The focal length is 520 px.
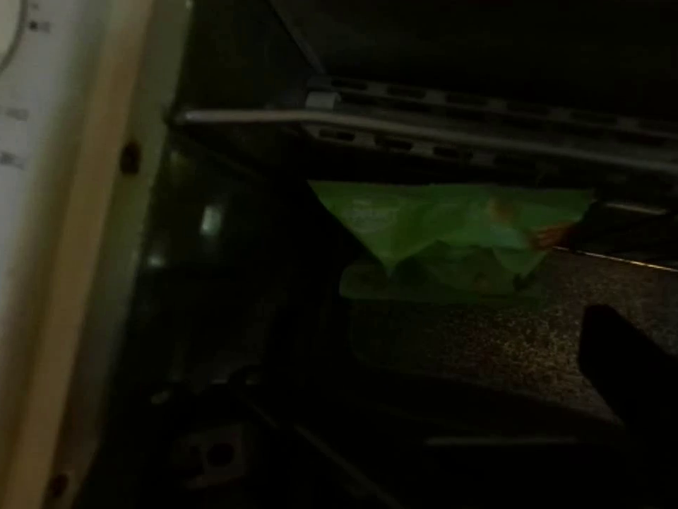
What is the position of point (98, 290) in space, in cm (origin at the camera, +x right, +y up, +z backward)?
(-4.5, -0.7, -9.7)

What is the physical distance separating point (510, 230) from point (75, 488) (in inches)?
4.55

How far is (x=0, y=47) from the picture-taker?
82 millimetres

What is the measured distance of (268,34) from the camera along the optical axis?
146 millimetres

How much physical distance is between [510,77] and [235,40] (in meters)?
0.088

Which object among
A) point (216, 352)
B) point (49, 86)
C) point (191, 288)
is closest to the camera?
point (49, 86)

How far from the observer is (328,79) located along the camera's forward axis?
185 millimetres

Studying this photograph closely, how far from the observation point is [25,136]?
0.276ft

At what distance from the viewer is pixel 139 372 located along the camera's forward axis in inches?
4.64

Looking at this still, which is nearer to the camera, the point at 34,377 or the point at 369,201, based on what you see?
the point at 34,377

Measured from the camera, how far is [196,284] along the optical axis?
0.137m

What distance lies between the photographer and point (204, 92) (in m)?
0.120

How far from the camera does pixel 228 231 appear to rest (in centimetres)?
14.9

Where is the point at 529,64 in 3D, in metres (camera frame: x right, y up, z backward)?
(0.058, 0.058, -0.157)

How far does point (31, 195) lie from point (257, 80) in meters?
0.076

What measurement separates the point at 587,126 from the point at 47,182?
6.11 inches

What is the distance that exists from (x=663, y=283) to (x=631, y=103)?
0.490ft

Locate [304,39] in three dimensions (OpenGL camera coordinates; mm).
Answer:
(-11, 69, -168)

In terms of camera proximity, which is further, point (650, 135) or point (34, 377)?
point (650, 135)

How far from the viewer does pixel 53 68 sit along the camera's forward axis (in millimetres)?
85

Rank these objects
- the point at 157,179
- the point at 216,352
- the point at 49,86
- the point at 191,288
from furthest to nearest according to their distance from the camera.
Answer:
the point at 216,352
the point at 191,288
the point at 157,179
the point at 49,86

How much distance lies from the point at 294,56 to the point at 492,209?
0.083 meters

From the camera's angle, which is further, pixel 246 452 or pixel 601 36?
pixel 601 36
